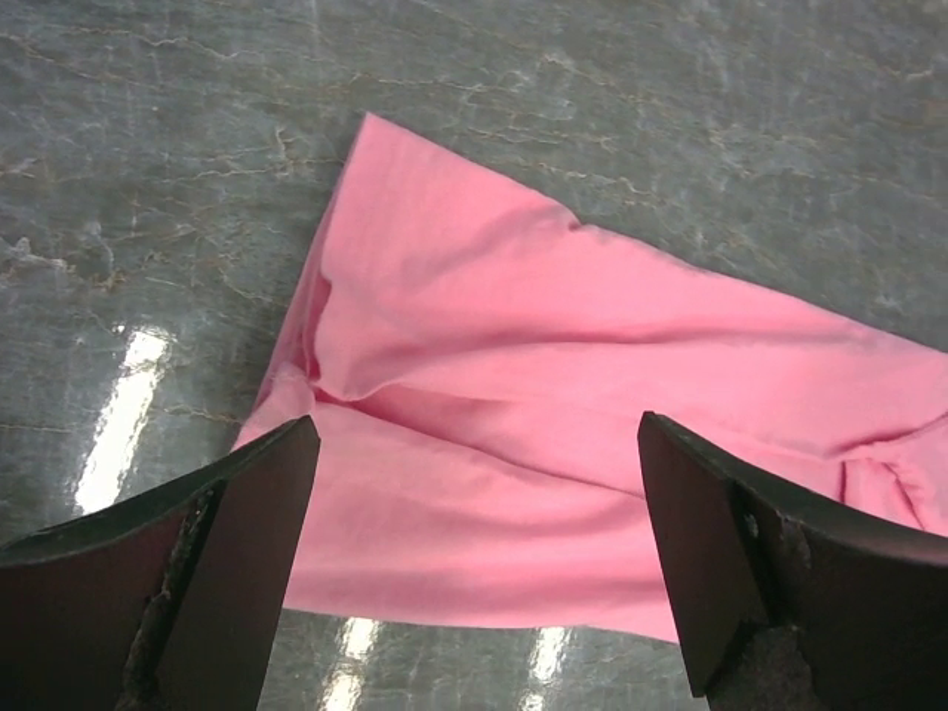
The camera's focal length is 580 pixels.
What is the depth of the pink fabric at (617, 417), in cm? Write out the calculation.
True size ≈ 21.2 cm
Endpoints: (531, 625), (682, 263)
Apparent size = √((682 - 531)² + (625 - 263)²) = 392 px
Depth = focal length × true size / apparent size = 580 × 21.2 / 392 = 31.4 cm
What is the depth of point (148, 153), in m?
0.243
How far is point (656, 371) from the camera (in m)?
0.328
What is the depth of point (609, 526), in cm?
31.3
